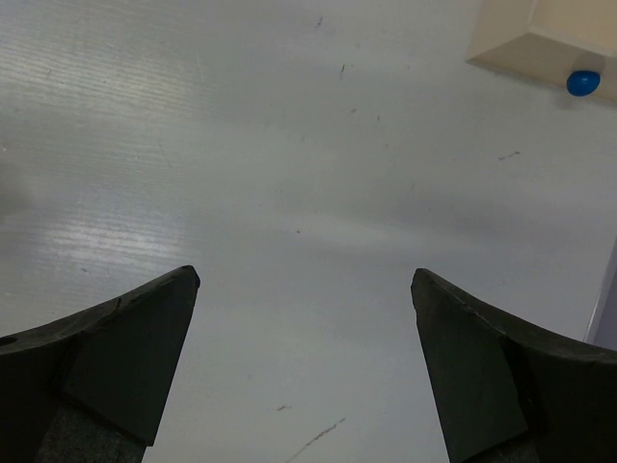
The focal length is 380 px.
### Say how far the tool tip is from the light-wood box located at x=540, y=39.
200 mm

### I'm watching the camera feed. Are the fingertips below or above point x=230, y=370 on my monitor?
above

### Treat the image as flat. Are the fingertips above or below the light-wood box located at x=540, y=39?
below

